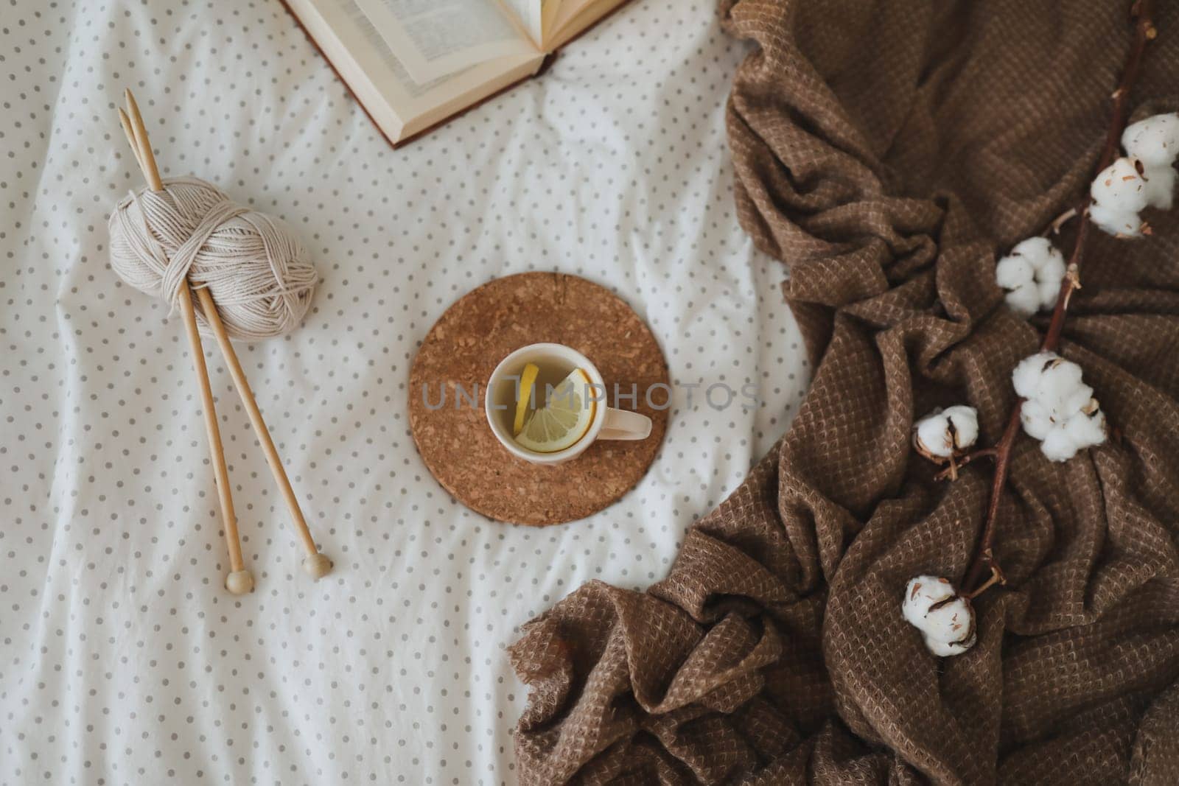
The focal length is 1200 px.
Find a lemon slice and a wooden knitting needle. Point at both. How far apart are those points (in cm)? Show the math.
Lemon slice: pixel (560, 416), depth: about 80.8 cm
Wooden knitting needle: pixel (190, 323), depth: about 79.4 cm
Offset across the image: about 25.2 cm
Depth offset = 80.8 - 79.4 = 1.4 cm
Total distance = sqrt(offset across the image^2 + depth offset^2) = sqrt(25.2^2 + 1.4^2) = 25.2 cm
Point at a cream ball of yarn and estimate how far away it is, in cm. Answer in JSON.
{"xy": [214, 257], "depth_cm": 79.3}
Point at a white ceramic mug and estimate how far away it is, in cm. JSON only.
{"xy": [551, 375], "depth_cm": 82.7}
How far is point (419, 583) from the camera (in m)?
0.816
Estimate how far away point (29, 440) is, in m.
0.809
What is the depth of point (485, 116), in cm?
90.0
